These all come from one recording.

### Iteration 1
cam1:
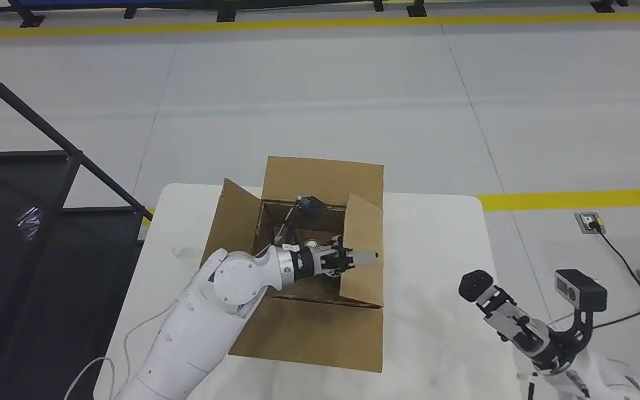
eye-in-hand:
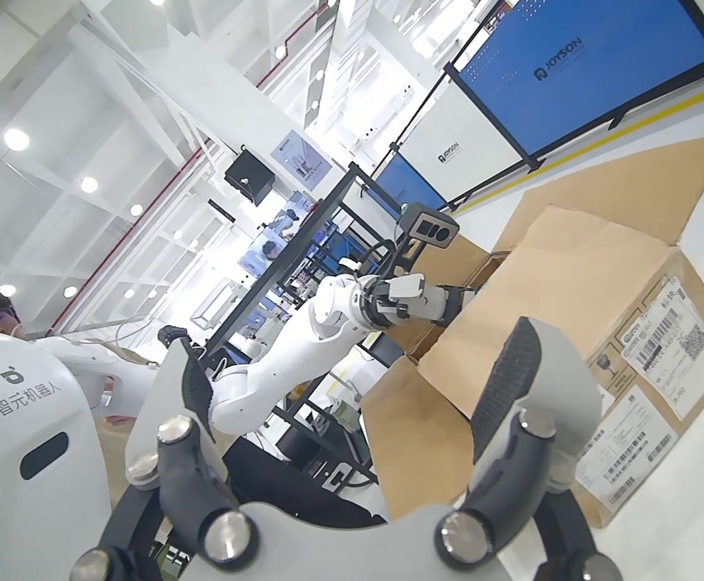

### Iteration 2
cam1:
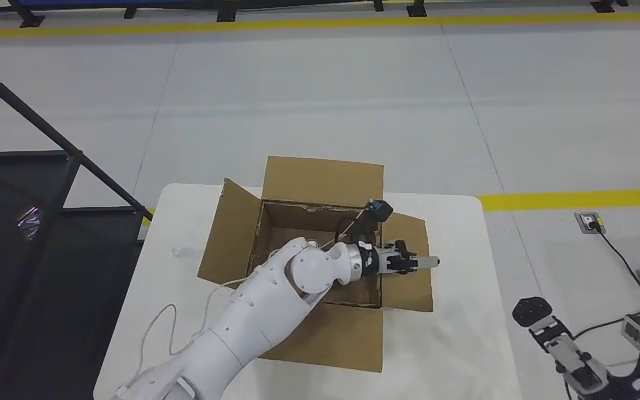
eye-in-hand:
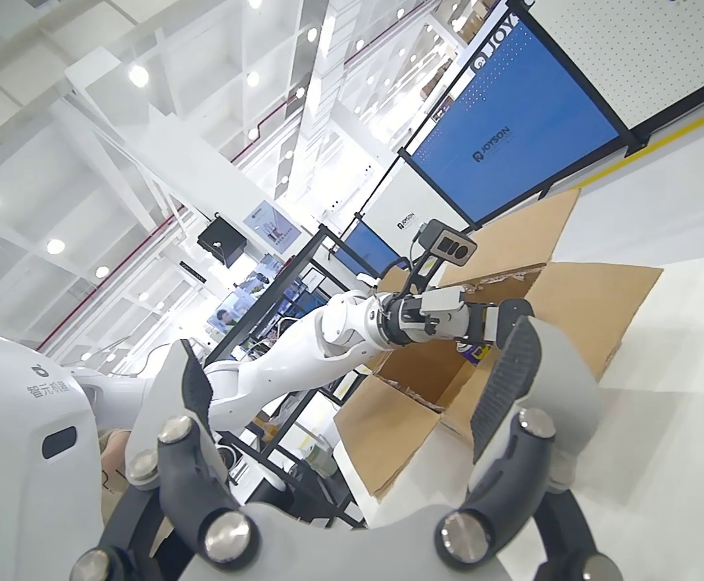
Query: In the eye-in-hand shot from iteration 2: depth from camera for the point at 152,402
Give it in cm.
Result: 8.9 centimeters.
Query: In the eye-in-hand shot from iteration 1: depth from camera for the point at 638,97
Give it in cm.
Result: 187.8 centimeters.
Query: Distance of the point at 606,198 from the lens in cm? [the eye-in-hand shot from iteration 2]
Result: 184.1 centimeters.
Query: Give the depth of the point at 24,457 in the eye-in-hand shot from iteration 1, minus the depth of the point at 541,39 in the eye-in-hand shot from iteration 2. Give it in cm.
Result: -155.1 centimeters.
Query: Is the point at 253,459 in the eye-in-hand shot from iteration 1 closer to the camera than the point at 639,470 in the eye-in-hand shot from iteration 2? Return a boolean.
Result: False
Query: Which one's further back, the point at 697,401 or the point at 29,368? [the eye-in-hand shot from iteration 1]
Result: The point at 29,368.
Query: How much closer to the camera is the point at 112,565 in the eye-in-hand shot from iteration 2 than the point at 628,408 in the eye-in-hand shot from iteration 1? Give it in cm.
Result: 21.4 centimeters.
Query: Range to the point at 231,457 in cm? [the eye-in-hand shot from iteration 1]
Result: 96.1 centimeters.
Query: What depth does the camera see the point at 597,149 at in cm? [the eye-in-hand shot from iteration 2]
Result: 208.4 centimeters.
